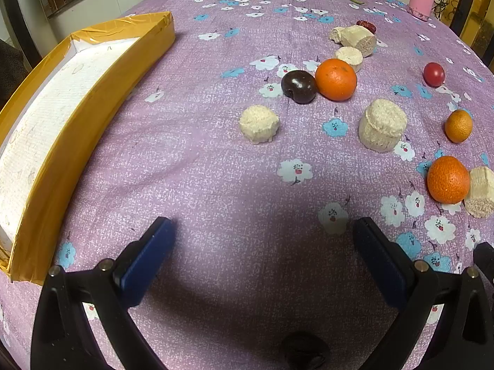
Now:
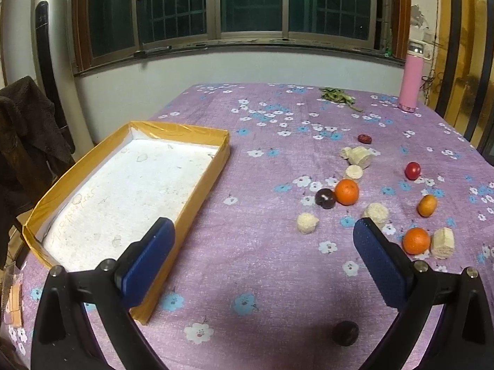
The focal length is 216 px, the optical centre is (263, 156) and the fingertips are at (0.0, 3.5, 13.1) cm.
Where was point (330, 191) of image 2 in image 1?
[308, 74]
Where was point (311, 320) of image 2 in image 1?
[245, 316]
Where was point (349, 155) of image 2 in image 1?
[343, 35]
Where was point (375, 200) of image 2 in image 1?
[383, 99]
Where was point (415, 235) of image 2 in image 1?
[450, 170]
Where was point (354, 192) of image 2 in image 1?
[348, 79]
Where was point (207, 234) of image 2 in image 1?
[112, 149]
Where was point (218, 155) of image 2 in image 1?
[148, 39]
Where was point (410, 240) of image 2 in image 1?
[442, 178]
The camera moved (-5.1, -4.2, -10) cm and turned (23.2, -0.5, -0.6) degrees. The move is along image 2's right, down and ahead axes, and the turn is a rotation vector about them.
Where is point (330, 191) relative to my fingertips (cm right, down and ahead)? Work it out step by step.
Match in image 1: (308, 74)
Lens distortion: too large to triangulate
Depth by eye ≈ 26.5 cm
Right of the camera ≈ 8.7 cm
Down from the camera ≈ 4.5 cm
From the fingertips = (right, down, depth) - fingertips = (8.7, 4.5, 26.5) - (0.0, 3.5, 13.1) = (8.7, 1.0, 13.4) cm
Would closing now pinch that exact spot? no
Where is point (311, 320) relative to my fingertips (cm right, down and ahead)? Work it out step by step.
Match in image 1: (245, 316)
Lens distortion: noticeable, but triangulation still works here
Corrected for the turn = (245, 316) rotated by (-23.2, 0.5, 0.6) degrees = (234, 525)
Shift in y = 525 - 320 = 205 px
Pixels from centre = 525 - 156 = 369 px
Depth = (focal length × move down - pixels from centre × move ahead) / shift = (216 × (-4.2) - 369 × (-10)) / 205 = (-907.2 - (-3690)) / 205 = 2782.8 / 205 = 13.6 cm
Right of the camera ≈ 4.0 cm
Down from the camera ≈ 13.6 cm
From the fingertips = (right, down, depth) - fingertips = (4.0, 13.6, 13.6) - (0.0, 3.5, 13.1) = (4.0, 10.1, 0.5) cm
Would closing now pinch that exact spot? no
